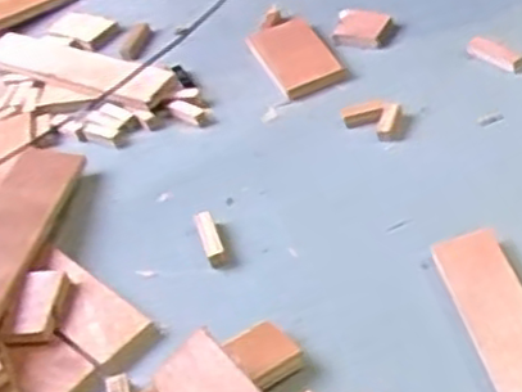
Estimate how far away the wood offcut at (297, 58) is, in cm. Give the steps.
Edges: (273, 26), (320, 90)
Real size ≈ 9.0 cm
Size in the image = sqrt((320 - 273)^2 + (90 - 26)^2) = 79 px
Focal length ≈ 870 px
Distance = focal length * real size / size in the image = 870 * 9.0 / 79 = 99.1 cm
